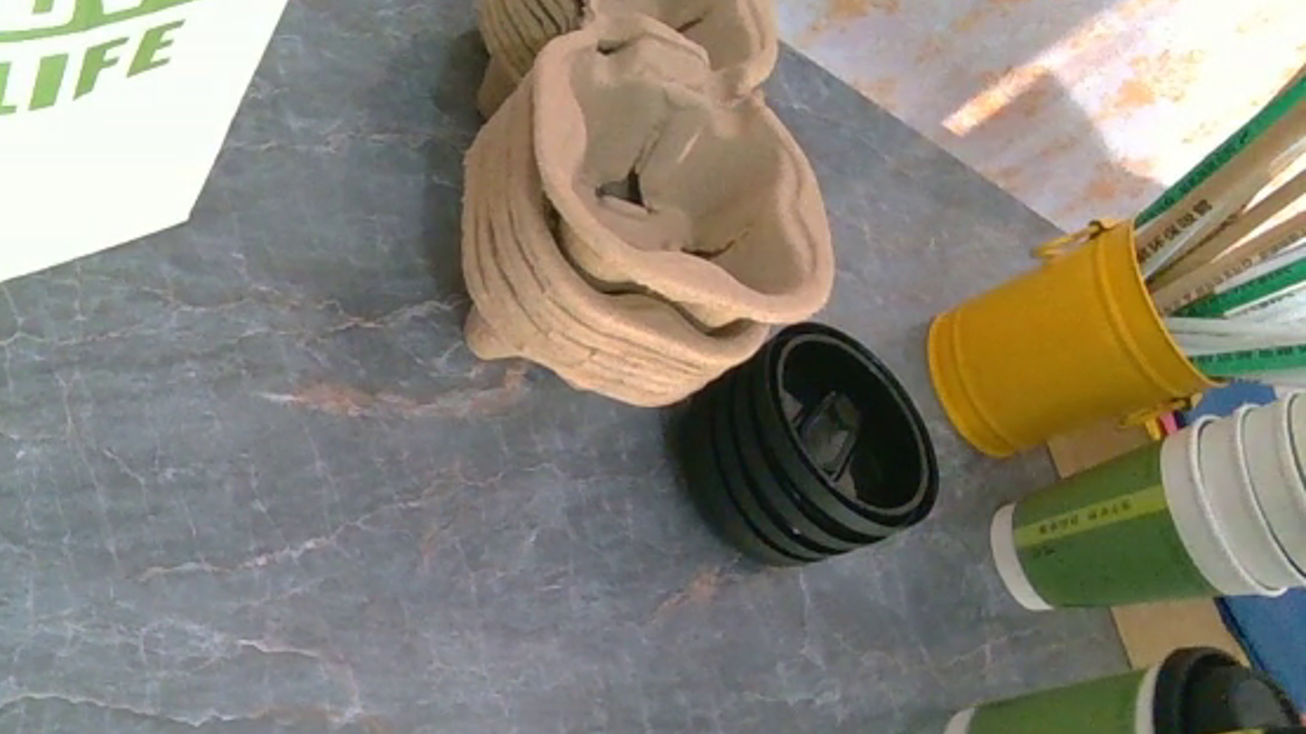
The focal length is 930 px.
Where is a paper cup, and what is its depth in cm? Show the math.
Pixel: (1220, 441)
Edge pixels: (1221, 419), (1262, 583)
Apparent size = sqrt((1262 - 1221)**2 + (583 - 419)**2) = 169 px
Real size ~ 7.5 cm
Depth = focal length * real size / apparent size = 930 * 7.5 / 169 = 41.3 cm
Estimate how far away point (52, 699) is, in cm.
23.8
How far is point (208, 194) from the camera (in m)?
0.304
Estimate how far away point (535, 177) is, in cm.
27.1
